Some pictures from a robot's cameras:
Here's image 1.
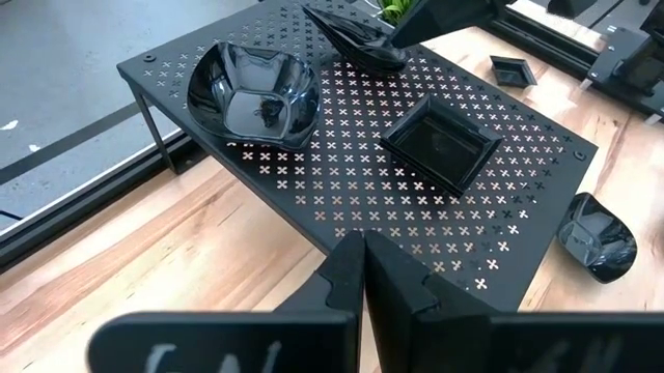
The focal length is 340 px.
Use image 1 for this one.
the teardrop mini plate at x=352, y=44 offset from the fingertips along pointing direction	20 cm.
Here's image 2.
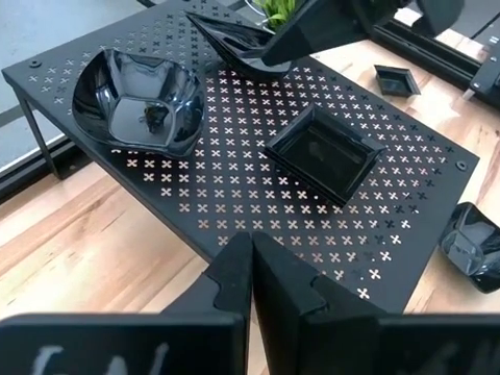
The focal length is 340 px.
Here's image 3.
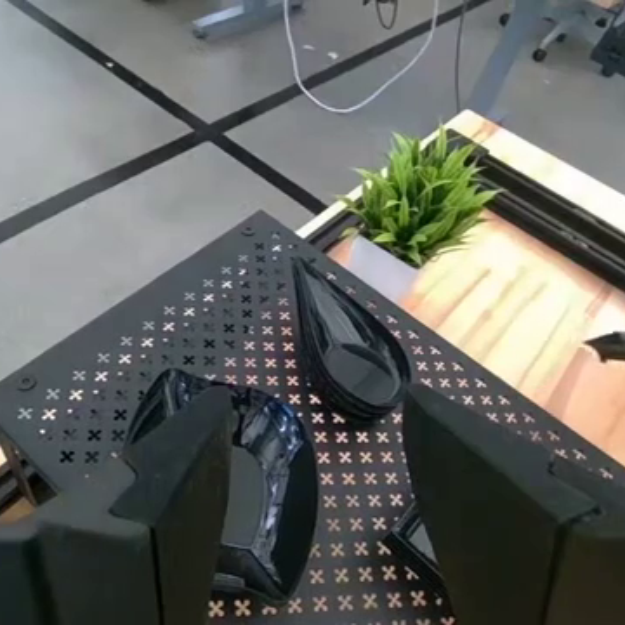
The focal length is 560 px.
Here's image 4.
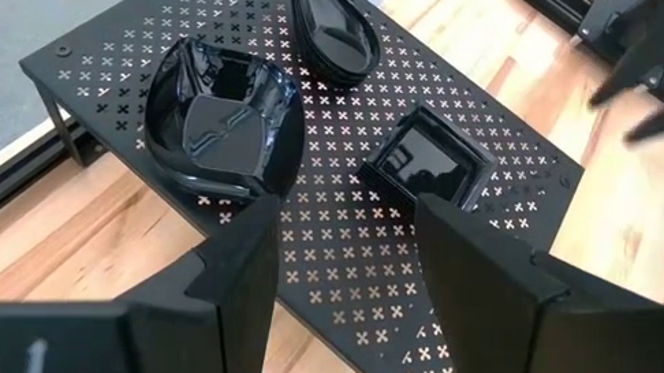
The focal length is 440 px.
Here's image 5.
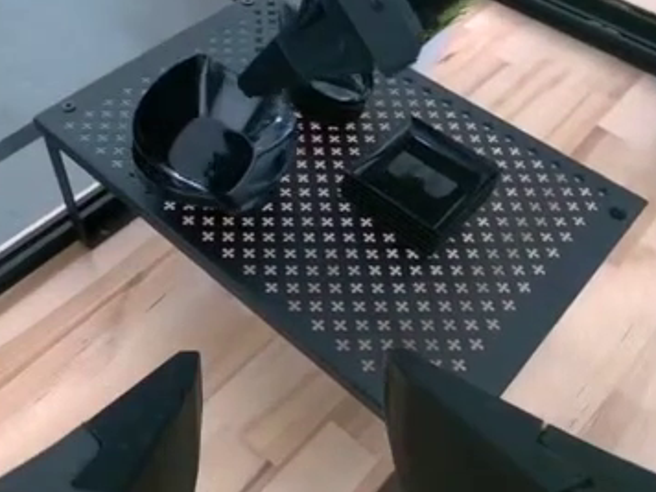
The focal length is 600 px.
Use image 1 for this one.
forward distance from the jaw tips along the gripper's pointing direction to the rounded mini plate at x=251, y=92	16 cm.
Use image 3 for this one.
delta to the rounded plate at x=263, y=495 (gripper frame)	1 cm left, 10 cm down, 11 cm forward.
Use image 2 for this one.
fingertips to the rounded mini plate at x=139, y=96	7 cm left, 4 cm up, 16 cm forward.
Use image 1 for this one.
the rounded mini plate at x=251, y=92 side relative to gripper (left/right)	Left.
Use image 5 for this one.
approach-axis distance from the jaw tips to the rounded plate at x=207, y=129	27 cm.
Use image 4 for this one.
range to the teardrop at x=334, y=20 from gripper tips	20 cm.
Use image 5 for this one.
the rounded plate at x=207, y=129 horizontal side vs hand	Left.
